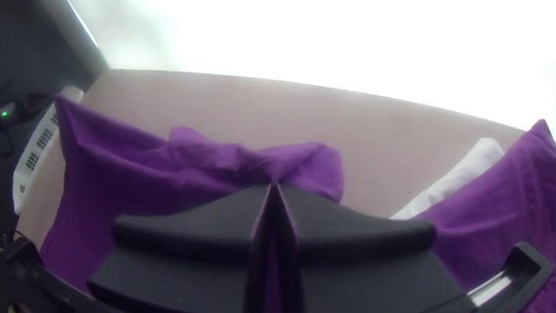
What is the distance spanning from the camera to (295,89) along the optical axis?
356 mm

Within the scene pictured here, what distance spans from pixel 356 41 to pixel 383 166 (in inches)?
9.95

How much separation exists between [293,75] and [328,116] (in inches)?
9.52

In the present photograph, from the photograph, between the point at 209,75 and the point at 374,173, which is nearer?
the point at 374,173

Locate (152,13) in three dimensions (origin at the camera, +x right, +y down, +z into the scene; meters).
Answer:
(-0.359, -0.389, 0.482)

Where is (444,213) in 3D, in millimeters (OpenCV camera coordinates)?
(145, 55, 159)

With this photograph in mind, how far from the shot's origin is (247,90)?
379mm

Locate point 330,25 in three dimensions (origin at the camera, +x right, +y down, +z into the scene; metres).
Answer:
(0.099, -0.239, 0.365)

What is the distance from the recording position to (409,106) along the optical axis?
294mm

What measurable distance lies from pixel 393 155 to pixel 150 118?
42.8 centimetres

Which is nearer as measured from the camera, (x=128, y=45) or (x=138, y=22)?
(x=138, y=22)

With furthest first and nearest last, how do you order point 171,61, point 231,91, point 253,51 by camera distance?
point 171,61, point 253,51, point 231,91

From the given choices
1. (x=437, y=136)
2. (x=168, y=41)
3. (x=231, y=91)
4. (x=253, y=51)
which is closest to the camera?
(x=437, y=136)

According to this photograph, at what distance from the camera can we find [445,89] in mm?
367

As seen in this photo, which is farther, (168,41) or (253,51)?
(168,41)

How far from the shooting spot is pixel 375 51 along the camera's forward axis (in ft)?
1.225

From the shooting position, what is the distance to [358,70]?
1.408ft

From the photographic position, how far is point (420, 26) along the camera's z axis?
0.288 meters

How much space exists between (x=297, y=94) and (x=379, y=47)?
19.0 cm

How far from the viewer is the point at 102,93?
0.531m

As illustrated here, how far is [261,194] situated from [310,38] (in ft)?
1.358

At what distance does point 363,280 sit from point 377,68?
1.495 ft

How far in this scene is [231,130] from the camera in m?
0.342
